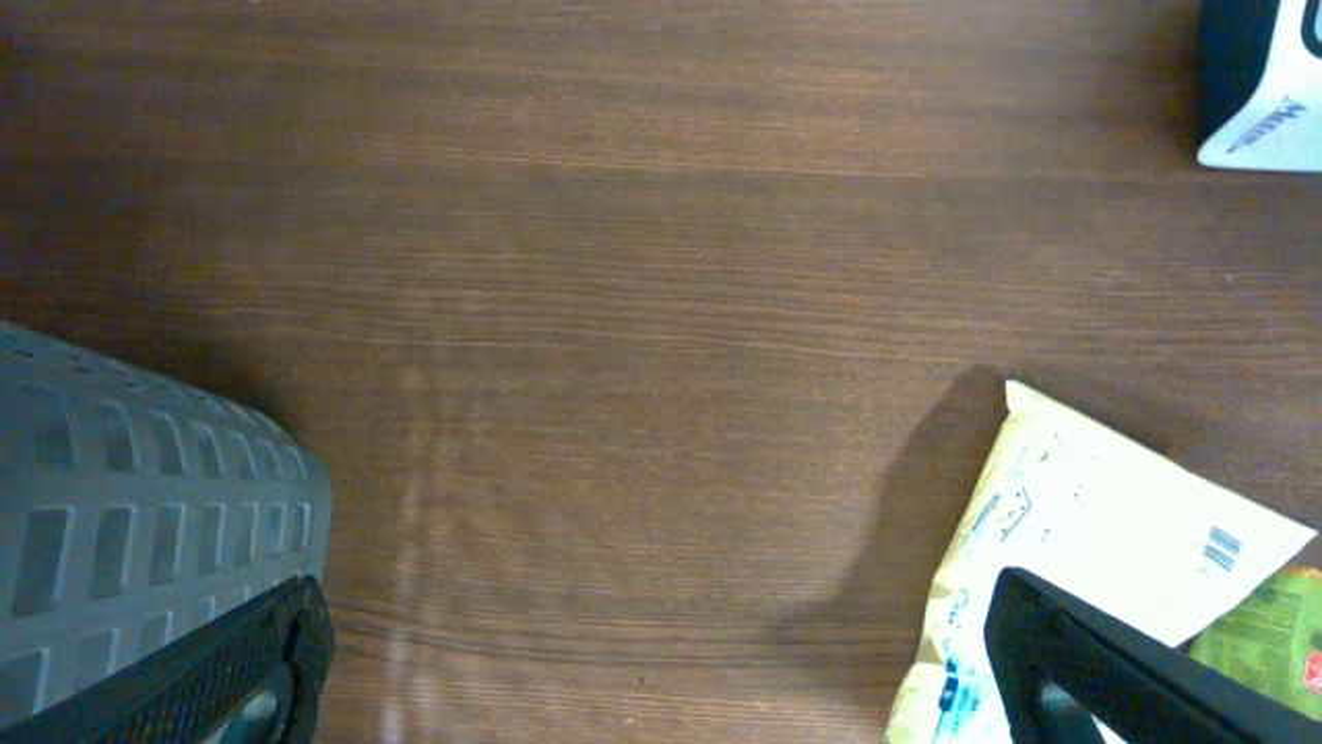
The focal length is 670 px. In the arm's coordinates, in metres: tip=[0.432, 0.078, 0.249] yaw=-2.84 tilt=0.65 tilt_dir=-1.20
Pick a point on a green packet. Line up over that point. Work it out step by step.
Green packet: pixel (1261, 643)
Going straight down, the gripper lands at: (685, 533)
Error right in the picture ~ 0.249 m
Error up in the picture ~ -0.043 m
Picture right, in the arm's axes = (cos(yaw), sin(yaw)) = (cos(-2.84), sin(-2.84)) = (-0.955, -0.297)
Picture up, in the arm's axes = (-sin(yaw), cos(yaw)) = (0.297, -0.955)
Move = error right * picture right + error up * picture up = 0.249 * (-0.955, -0.297) + (-0.043) * (0.297, -0.955) = (-0.251, -0.033) m
Goal = tip + move = (0.432, 0.078) + (-0.251, -0.033) = (0.181, 0.045) m
Length of the move = sqrt((-0.251)**2 + (-0.033)**2) = 0.253 m
Already lined up (within 0.02 m)? 0.253 >= 0.02, so no
